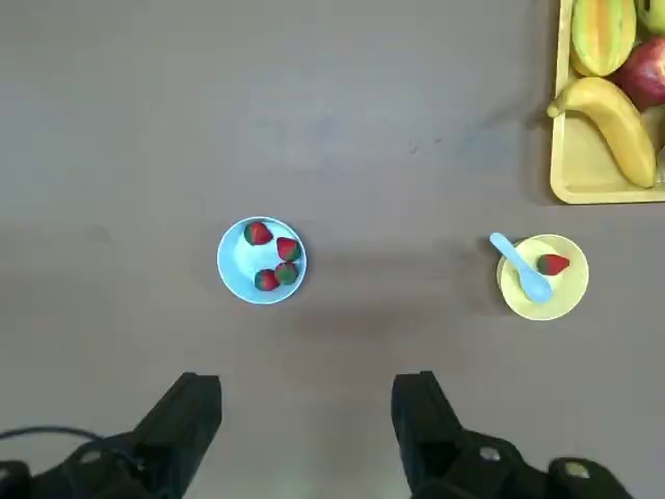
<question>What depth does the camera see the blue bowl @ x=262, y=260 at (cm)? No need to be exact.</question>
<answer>58 cm</answer>
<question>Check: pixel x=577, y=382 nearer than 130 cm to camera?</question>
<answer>yep</answer>
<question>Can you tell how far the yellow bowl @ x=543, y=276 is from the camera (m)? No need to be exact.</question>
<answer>0.57 m</answer>
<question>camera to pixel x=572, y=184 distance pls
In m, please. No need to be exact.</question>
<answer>0.56 m</answer>
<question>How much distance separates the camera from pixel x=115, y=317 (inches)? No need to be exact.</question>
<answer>24 in</answer>
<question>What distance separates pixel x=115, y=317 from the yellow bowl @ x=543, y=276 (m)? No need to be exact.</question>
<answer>0.63 m</answer>
